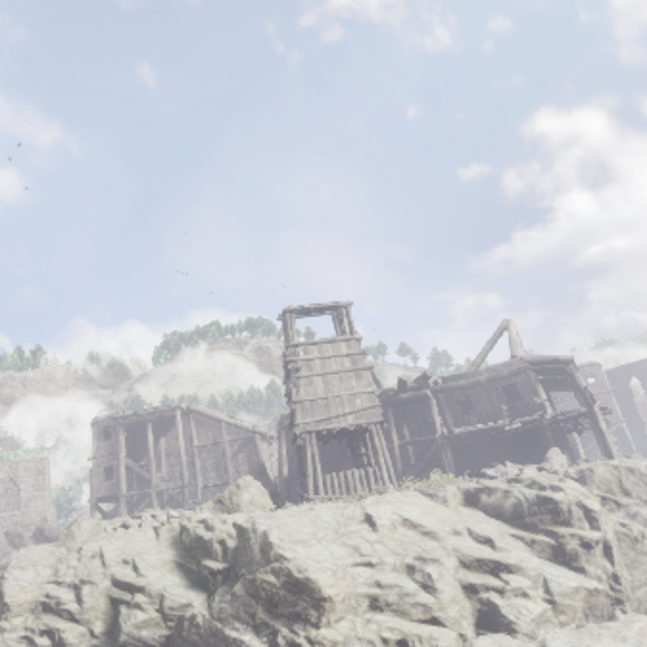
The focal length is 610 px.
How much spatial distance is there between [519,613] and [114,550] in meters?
11.1

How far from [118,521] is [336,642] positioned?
10184 mm

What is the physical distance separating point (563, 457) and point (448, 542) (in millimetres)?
9838

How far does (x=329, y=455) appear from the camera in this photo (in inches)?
1402

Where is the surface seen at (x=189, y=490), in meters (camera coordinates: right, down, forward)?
(-9.84, 11.99, 44.68)

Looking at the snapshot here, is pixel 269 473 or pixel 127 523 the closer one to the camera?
pixel 127 523

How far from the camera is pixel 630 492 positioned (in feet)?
71.4

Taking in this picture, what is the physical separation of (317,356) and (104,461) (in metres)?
24.8

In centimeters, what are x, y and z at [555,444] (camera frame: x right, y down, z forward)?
(1036, 543, 2928)

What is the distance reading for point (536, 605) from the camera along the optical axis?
55.8 feet

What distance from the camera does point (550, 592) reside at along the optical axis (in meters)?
17.4

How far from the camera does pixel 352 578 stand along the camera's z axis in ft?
53.0

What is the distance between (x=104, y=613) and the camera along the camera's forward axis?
54.9 feet

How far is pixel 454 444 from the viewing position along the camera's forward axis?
108 ft

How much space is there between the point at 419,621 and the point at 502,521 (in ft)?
17.0

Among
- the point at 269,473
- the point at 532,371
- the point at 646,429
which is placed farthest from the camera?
the point at 646,429

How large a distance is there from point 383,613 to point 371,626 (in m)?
0.51

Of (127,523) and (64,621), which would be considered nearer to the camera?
(64,621)

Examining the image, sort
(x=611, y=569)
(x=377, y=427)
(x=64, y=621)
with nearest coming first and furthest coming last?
(x=64, y=621), (x=611, y=569), (x=377, y=427)

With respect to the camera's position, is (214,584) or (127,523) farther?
(127,523)

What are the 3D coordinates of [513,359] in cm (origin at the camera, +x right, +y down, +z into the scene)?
(968, 186, 3295)

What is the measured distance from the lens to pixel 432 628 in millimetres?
15920

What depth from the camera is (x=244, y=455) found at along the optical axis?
147ft
